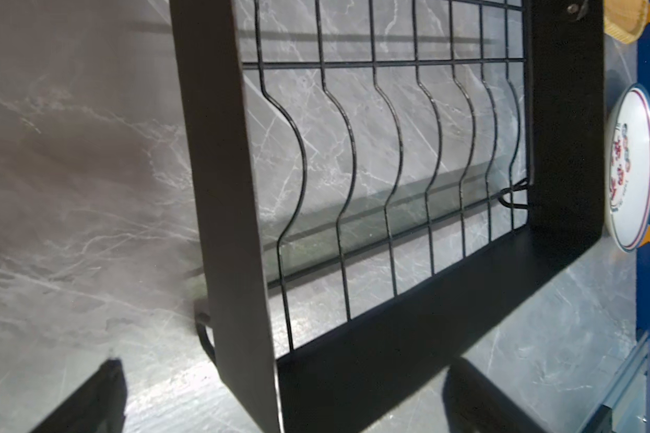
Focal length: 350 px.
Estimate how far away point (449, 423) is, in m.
0.097
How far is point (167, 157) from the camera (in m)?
0.152
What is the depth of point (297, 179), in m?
0.187
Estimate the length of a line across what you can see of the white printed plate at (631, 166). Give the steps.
Actual size ~ 20.0 cm
Edge pixels: (631, 86), (631, 250)
Size in the image = 250 - 86 = 164 px
